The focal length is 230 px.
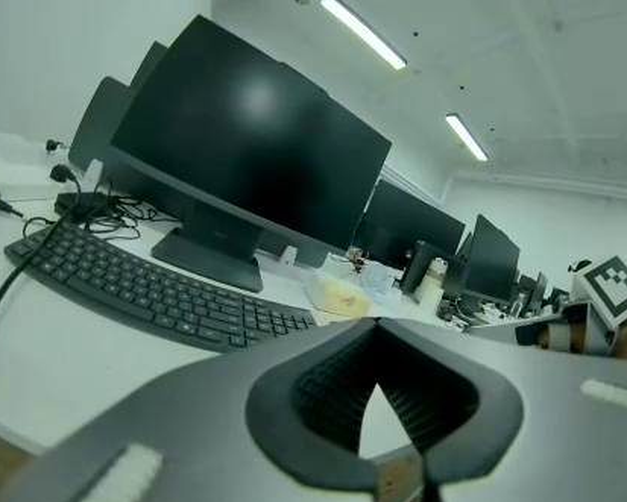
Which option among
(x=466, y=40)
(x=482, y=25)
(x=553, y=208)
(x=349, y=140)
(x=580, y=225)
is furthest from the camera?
(x=553, y=208)

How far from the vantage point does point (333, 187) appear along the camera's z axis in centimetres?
49.5

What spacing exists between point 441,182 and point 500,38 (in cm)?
318.4

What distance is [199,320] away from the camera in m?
0.277

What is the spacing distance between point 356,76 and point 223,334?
4.067 metres

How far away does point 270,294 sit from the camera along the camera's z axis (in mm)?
475

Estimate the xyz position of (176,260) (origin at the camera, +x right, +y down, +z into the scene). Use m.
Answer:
(-0.239, 0.022, 0.398)

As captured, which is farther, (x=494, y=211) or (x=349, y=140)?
(x=494, y=211)

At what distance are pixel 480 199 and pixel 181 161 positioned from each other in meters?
4.928

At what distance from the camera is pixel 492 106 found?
229.6 centimetres

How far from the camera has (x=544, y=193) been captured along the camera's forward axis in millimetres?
2747

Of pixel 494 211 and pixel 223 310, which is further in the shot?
pixel 494 211

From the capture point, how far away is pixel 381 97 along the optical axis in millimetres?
3279

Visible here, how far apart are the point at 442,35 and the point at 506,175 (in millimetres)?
3054

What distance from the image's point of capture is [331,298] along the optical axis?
48.9cm

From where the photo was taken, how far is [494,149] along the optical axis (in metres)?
3.184

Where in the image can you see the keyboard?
(146, 285)

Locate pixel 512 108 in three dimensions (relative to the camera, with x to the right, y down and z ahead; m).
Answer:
(2.840, -2.028, 2.093)
